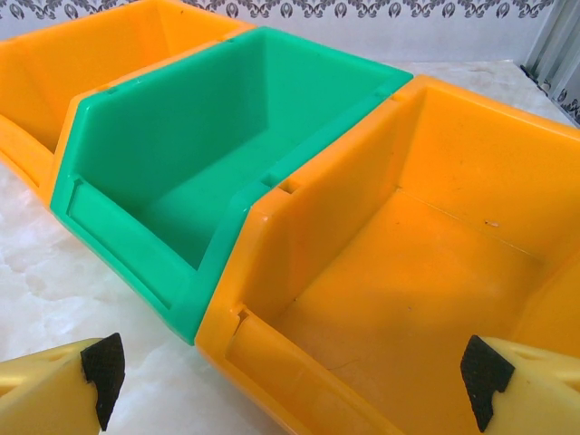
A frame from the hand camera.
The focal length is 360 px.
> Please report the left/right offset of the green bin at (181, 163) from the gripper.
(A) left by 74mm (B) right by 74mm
(A)
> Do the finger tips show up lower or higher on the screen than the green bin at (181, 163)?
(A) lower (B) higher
(A)
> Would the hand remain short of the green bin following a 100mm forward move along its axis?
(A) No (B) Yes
(B)
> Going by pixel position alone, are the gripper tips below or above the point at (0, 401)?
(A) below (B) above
(B)
